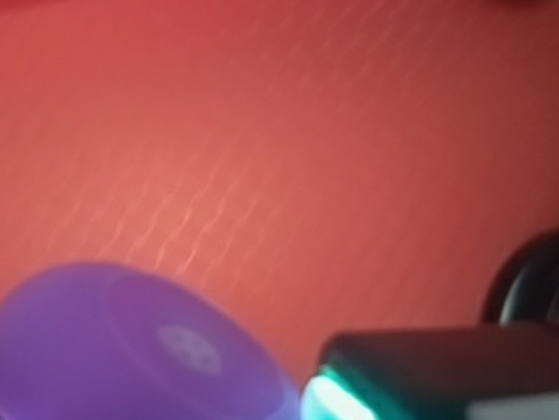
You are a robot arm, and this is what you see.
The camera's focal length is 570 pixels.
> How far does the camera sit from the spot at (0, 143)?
about 17.7 cm
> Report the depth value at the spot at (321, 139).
about 20.4 cm
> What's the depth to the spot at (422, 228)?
about 20.8 cm
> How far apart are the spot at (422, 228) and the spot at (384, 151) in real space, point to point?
about 3.0 cm
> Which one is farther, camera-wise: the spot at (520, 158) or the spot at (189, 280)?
the spot at (520, 158)
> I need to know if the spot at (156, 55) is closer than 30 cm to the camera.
yes
